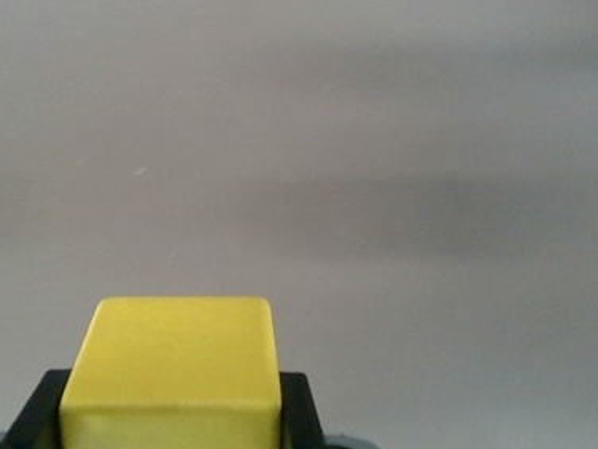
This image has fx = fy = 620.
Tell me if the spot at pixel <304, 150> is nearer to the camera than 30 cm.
no
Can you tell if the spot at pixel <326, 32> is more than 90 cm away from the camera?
no
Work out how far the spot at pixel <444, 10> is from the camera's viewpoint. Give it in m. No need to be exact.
That's 0.40 m.
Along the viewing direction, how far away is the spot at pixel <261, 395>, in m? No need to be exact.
Close to 0.14 m.
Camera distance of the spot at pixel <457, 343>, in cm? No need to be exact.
It's roughly 52 cm from the lens.
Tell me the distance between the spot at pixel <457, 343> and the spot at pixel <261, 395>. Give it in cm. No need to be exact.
Straight line: 41 cm.
